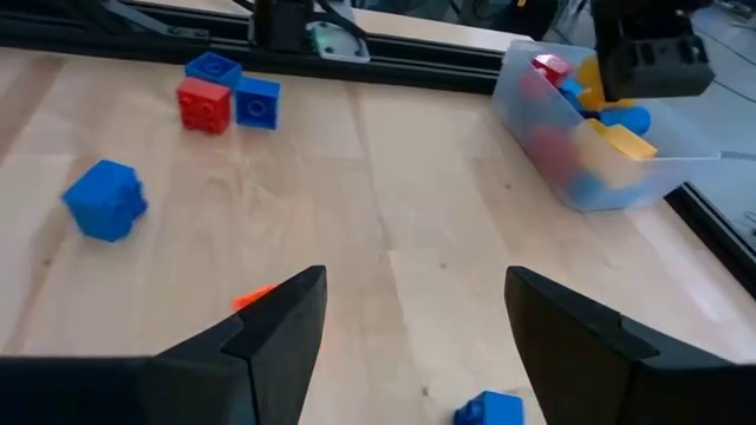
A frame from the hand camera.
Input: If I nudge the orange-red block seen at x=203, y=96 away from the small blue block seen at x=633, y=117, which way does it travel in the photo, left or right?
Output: left
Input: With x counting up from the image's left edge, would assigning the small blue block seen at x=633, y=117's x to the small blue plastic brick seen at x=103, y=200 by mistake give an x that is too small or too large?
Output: too large
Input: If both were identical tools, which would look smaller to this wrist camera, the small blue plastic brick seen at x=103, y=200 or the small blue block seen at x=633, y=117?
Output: the small blue block
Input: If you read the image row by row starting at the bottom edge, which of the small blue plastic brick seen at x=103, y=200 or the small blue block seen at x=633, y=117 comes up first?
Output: the small blue plastic brick
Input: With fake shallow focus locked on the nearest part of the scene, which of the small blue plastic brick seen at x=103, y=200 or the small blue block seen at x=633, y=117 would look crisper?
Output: the small blue plastic brick
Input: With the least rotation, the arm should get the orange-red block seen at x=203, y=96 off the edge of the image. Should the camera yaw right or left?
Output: right
